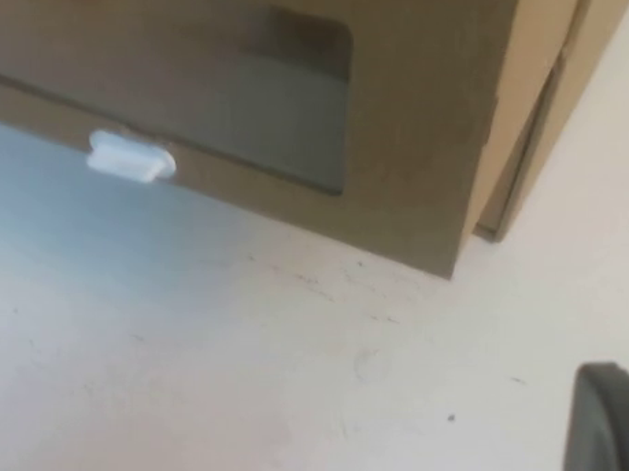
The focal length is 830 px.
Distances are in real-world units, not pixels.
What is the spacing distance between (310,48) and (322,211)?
66 mm

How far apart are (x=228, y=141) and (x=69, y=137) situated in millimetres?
83

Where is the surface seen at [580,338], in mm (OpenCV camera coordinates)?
(153, 60, 478)

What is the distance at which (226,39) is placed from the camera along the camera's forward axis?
0.274m

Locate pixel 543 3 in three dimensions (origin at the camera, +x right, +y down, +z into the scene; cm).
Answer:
(7.1, -7.2, 26.1)

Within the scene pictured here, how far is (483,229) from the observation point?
53.3cm

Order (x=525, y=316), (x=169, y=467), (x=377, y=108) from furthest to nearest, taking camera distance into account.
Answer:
(x=525, y=316) > (x=169, y=467) > (x=377, y=108)

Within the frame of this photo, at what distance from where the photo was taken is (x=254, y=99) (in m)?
0.285

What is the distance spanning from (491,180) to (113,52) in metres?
0.146

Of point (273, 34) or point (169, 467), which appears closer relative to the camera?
point (273, 34)

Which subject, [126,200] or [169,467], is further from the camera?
[126,200]

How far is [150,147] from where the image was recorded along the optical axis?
322 mm

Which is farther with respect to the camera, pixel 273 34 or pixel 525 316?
pixel 525 316

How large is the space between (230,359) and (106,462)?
0.086 m

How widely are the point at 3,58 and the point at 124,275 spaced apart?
18.3cm

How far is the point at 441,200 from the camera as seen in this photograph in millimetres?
271

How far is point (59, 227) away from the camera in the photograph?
1.712ft

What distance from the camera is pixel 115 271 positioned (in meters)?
0.499

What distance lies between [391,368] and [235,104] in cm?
21.9

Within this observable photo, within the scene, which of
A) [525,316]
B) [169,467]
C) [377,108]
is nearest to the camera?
[377,108]

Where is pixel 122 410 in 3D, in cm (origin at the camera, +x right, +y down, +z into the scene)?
(-10.1, 9.2, 43.6)

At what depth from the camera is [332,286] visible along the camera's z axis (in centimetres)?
49.8

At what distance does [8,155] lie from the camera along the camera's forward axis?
564 millimetres
